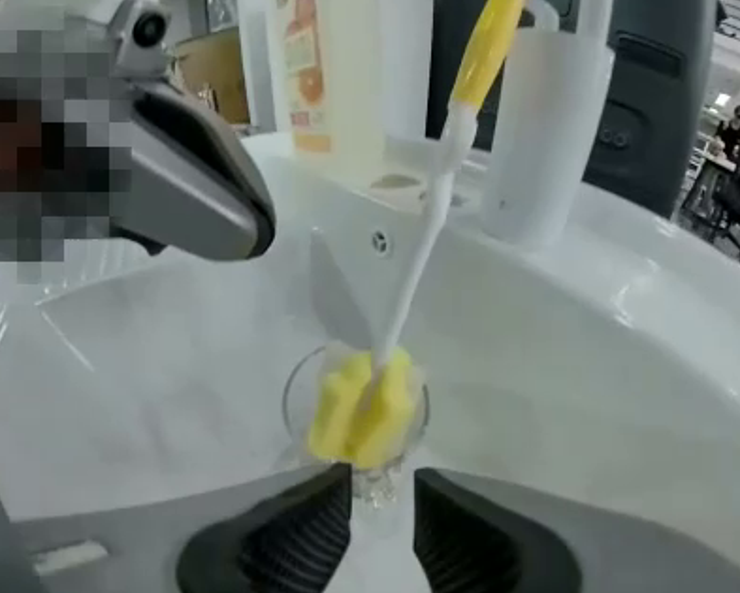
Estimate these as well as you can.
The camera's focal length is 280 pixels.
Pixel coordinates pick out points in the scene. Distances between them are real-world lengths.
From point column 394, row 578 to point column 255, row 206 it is 9.5 inches.
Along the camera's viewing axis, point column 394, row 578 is 5.6 inches out.
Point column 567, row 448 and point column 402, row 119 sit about 23.2 inches from each other.
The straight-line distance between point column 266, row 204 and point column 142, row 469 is 10.3 inches.
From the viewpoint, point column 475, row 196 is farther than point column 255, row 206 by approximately 4.2 inches.
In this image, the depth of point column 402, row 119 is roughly 20.6 inches.
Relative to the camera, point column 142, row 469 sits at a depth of 7.4 inches.
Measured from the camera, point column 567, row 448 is 5.4 inches away.
